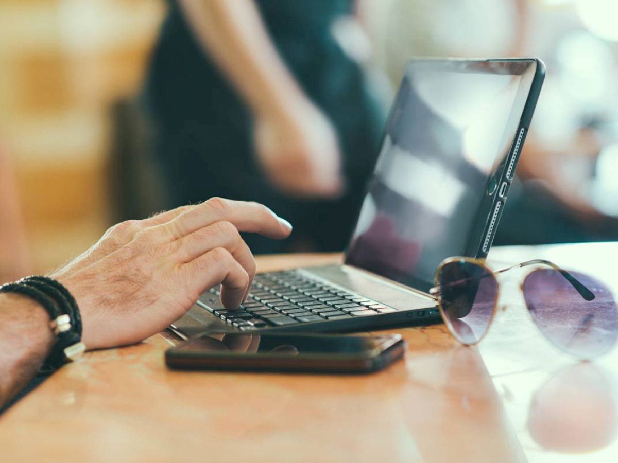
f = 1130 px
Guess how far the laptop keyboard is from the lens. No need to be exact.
76 cm
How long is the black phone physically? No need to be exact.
13 cm
